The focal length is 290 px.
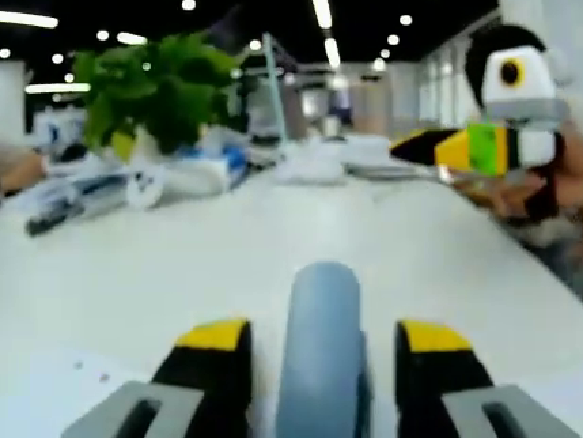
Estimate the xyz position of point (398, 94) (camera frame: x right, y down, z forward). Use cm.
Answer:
(223.9, -262.6, 541.8)

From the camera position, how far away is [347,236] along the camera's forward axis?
25.6 centimetres

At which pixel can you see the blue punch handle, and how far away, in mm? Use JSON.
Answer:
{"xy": [322, 369], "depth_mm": 67}

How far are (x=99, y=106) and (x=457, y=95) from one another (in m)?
5.554

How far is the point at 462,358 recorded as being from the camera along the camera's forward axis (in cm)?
7.5

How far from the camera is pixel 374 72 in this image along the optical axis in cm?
543.9

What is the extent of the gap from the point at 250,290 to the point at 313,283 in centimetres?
10.9

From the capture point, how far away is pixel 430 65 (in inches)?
193.91

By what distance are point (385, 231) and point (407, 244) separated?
3.2cm

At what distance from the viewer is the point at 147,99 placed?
34.1 centimetres

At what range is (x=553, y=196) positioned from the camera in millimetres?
175

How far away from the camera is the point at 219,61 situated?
0.422 meters

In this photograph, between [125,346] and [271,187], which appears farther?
[271,187]

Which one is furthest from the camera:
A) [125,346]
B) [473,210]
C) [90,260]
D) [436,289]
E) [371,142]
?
[371,142]

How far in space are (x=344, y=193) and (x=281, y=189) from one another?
0.313 ft

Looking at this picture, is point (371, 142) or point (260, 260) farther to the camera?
point (371, 142)

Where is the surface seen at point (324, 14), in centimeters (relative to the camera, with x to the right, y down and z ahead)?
(43.6, -334.8, 388.2)

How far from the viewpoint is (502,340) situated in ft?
0.356
